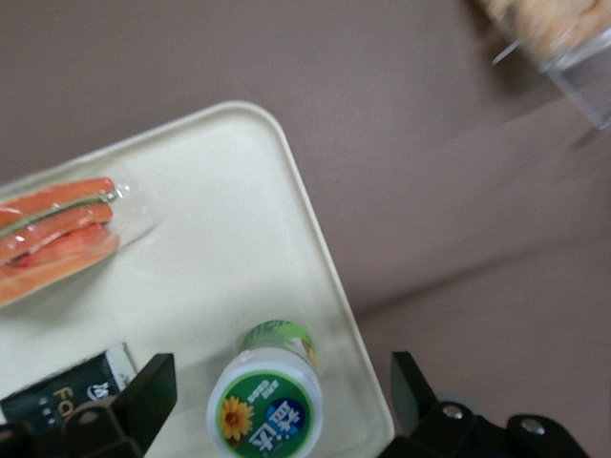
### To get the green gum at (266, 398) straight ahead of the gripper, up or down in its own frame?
down

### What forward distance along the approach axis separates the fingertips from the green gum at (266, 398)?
0.4 inches

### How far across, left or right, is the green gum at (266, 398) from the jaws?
0.4 inches to the left

